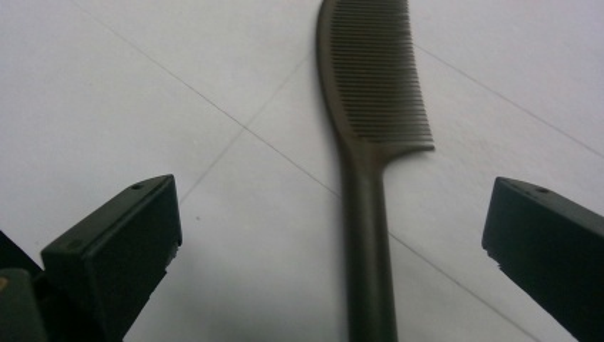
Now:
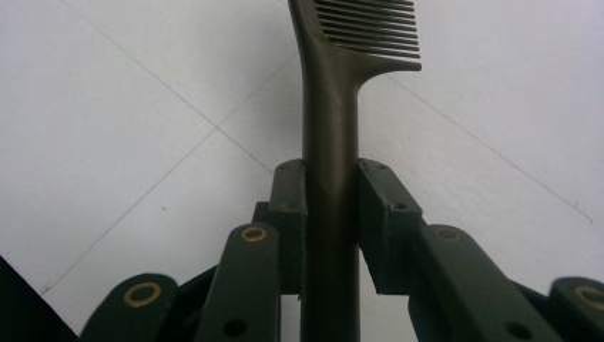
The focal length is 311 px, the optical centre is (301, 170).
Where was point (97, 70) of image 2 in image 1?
[117, 76]
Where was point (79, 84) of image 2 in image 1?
[100, 93]
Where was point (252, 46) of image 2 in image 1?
[275, 33]
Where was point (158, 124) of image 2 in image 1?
[184, 129]
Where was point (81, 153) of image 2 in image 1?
[110, 165]
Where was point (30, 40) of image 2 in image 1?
[49, 51]
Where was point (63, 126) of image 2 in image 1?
[89, 138]
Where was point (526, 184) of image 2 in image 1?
[600, 167]
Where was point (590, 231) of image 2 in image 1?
out of view
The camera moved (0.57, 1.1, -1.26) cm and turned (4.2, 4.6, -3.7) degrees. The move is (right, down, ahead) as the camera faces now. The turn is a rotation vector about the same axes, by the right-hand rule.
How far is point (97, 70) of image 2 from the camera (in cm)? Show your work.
In image 1: (117, 76)
Lens distortion: small
Corrected for the turn = (117, 76) rotated by (-4.2, -4.6, 3.7) degrees = (92, 83)
Shift in y = 83 - 70 = 13 px
Pixels from centre = 83 - 170 = -87 px
Depth = (focal length * move down - pixels from centre * move ahead) / shift = (311 * 1.1 - (-87) * (-1.26)) / 13 = (342.1 - 109.62) / 13 = 232.48 / 13 = 17.9 cm
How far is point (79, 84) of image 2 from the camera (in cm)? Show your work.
In image 1: (100, 93)
Lens distortion: small
Corrected for the turn = (100, 93) rotated by (-4.2, -4.6, 3.7) degrees = (72, 99)
Shift in y = 99 - 84 = 15 px
Pixels from centre = 99 - 170 = -71 px
Depth = (focal length * move down - pixels from centre * move ahead) / shift = (311 * 1.1 - (-71) * (-1.26)) / 15 = (342.1 - 89.46) / 15 = 252.64 / 15 = 16.8 cm
